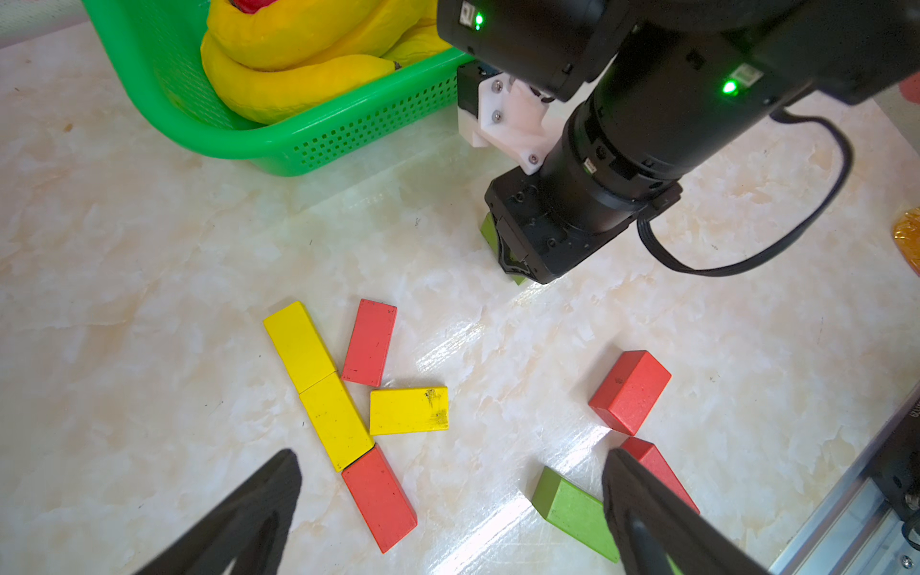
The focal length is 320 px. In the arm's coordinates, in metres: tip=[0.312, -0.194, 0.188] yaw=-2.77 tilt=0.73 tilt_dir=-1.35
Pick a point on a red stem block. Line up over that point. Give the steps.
Red stem block: at (365, 360)
Where the gripper would land: (426, 406)
Error right in the image: about -0.048 m
Error up in the image: about 0.032 m
Image right, in the arm's axes = (cos(yaw), sin(yaw)) = (cos(-2.77), sin(-2.77)) = (-0.932, -0.363)
Image up, in the arm's axes = (-sin(yaw), cos(yaw)) = (0.363, -0.932)
Move = error right * image right + error up * image up = -0.048 * (-0.932, -0.363) + 0.032 * (0.363, -0.932) = (0.056, -0.012) m
New position = tip + move = (0.312, -0.194) + (0.056, -0.012) = (0.368, -0.206) m
Distance to move = sqrt(0.056^2 + (-0.012)^2) = 0.057 m
Already lined up (within 0.02 m)? 0.057 >= 0.02, so no
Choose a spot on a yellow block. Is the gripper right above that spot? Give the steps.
Yellow block: at (404, 410)
Where the gripper would land: (426, 406)
Error right in the image: about -0.017 m
Error up in the image: about -0.003 m
Image right, in the arm's axes = (cos(yaw), sin(yaw)) = (cos(-2.77), sin(-2.77)) = (-0.932, -0.363)
Image up, in the arm's axes = (-sin(yaw), cos(yaw)) = (0.363, -0.932)
Move = error right * image right + error up * image up = -0.017 * (-0.932, -0.363) + (-0.003) * (0.363, -0.932) = (0.015, 0.009) m
New position = tip + move = (0.312, -0.194) + (0.015, 0.009) = (0.327, -0.185) m
Distance to move = sqrt(0.015^2 + 0.009^2) = 0.017 m
Lined up (within 0.02 m)? 0.017 < 0.02, so yes
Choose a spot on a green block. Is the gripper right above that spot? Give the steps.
Green block: at (563, 504)
Where the gripper would land: (426, 406)
Error right in the image: about 0.100 m
Error up in the image: about -0.065 m
Image right, in the arm's axes = (cos(yaw), sin(yaw)) = (cos(-2.77), sin(-2.77)) = (-0.932, -0.363)
Image up, in the arm's axes = (-sin(yaw), cos(yaw)) = (0.363, -0.932)
Move = error right * image right + error up * image up = 0.100 * (-0.932, -0.363) + (-0.065) * (0.363, -0.932) = (-0.117, 0.024) m
New position = tip + move = (0.312, -0.194) + (-0.117, 0.024) = (0.195, -0.170) m
Distance to move = sqrt((-0.117)^2 + 0.024^2) = 0.119 m
Lined up (within 0.02 m)? 0.119 >= 0.02, so no
